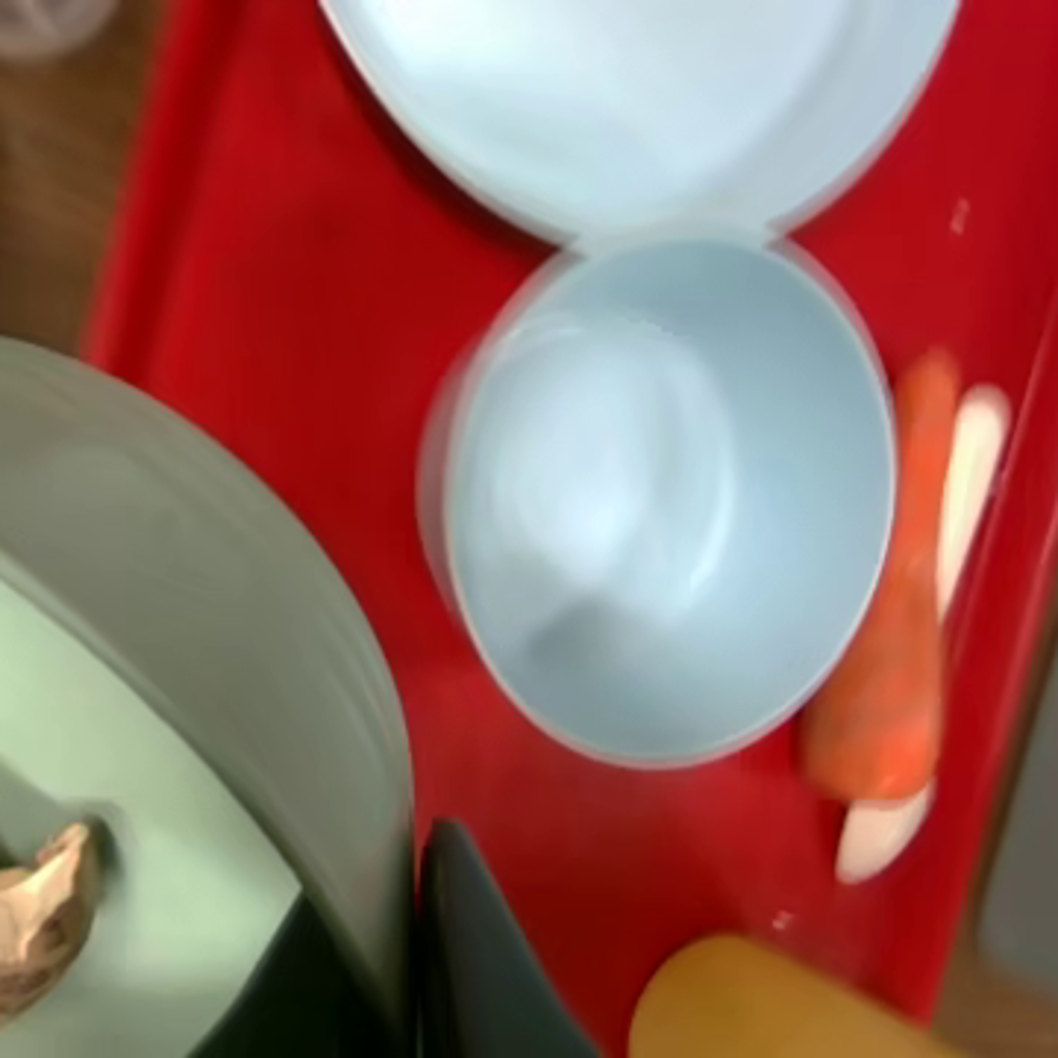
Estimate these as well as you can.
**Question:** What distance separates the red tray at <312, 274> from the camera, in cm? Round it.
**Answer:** Approximately 22 cm.

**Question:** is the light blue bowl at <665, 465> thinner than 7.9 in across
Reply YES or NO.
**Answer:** YES

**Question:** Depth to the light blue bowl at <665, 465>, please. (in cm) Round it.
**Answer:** Somewhere near 26 cm.

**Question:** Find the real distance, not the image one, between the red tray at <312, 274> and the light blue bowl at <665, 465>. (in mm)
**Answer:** Approximately 110 mm.

